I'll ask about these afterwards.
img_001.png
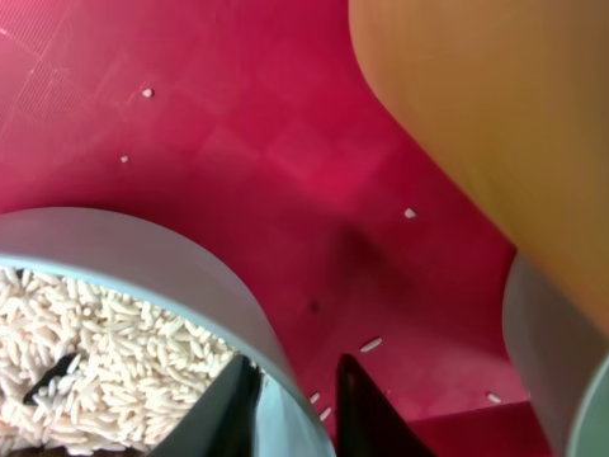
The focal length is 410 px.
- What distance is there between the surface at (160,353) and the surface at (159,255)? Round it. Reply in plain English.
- About 3 cm.
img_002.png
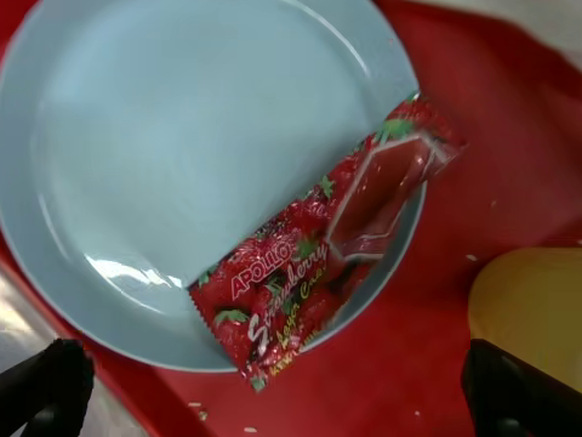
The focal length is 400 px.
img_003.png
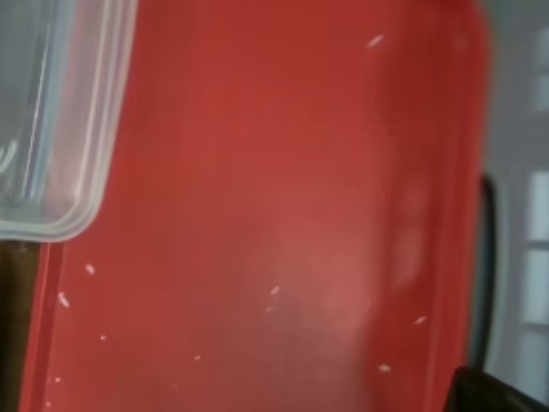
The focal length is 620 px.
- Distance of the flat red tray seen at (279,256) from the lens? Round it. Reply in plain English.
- Around 39 cm.
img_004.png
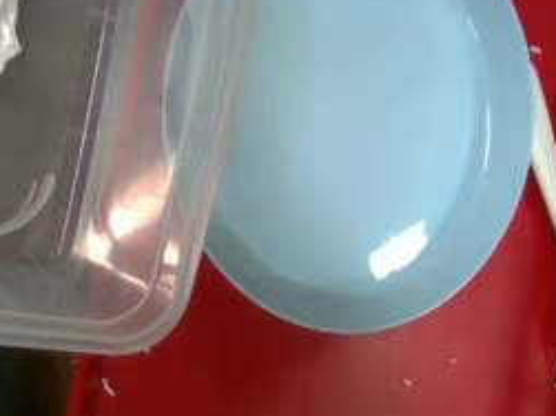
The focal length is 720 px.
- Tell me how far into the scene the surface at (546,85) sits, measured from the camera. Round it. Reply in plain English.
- Depth: 39 cm.
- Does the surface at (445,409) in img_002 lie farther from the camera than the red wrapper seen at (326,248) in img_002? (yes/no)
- Yes.
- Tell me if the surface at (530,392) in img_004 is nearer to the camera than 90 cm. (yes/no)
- Yes.
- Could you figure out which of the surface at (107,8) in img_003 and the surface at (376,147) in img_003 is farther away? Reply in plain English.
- The surface at (376,147) in img_003 lies farther out.
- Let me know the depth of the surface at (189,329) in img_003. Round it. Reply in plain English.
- Depth: 36 cm.
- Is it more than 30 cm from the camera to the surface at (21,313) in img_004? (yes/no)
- No.
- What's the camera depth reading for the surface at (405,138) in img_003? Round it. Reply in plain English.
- About 45 cm from the camera.
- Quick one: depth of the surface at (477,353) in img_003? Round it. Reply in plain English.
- It's roughly 46 cm from the lens.
